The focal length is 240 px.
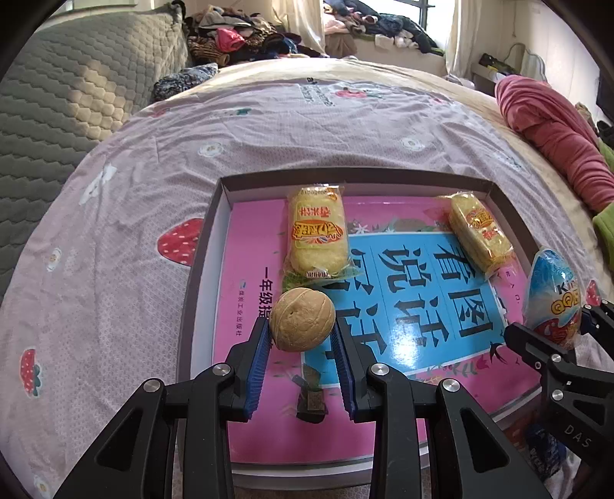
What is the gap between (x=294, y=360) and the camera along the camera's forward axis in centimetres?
13.9

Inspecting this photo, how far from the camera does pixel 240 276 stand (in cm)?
17.3

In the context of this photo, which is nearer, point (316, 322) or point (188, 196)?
point (316, 322)

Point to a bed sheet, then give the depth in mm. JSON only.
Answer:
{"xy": [115, 238], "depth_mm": 199}

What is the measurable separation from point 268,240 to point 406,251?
11.4 cm

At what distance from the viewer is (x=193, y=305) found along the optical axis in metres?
0.139

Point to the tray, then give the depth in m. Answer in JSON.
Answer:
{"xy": [215, 215], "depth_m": 0.182}

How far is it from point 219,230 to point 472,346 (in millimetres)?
219

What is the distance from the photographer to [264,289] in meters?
0.167

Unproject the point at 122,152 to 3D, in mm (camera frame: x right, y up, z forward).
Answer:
(-337, 207, 310)

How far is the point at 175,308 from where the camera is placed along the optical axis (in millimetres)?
161

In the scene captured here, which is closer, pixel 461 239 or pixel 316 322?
pixel 316 322

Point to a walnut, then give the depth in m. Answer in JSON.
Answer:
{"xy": [302, 319], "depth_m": 0.105}

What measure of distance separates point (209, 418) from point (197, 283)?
0.107 metres

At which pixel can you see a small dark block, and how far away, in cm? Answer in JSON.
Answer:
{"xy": [312, 403], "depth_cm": 12.4}

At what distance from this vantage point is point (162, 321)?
6.05 inches

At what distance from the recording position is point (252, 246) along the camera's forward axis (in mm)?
188

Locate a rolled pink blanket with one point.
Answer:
[557,134]

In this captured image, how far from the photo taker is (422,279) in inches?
6.61

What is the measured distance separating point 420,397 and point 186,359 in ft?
0.401

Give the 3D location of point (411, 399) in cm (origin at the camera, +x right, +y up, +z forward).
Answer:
(3.5, -4.4, 6.2)

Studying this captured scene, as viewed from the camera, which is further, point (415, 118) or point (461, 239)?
point (415, 118)
